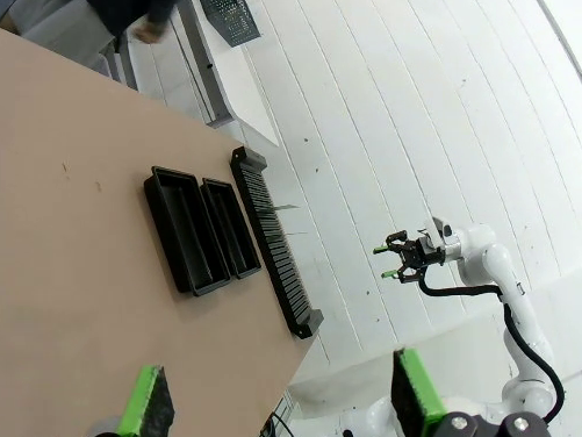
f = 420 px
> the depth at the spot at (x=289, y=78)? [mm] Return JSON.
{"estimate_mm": 2233}
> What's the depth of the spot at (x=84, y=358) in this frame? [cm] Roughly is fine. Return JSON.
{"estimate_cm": 34}
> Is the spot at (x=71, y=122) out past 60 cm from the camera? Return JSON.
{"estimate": false}
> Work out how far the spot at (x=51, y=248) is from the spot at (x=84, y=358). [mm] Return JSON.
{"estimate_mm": 108}
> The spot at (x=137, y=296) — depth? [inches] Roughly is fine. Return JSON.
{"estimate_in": 18}
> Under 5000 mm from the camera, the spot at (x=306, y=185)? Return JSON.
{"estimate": true}
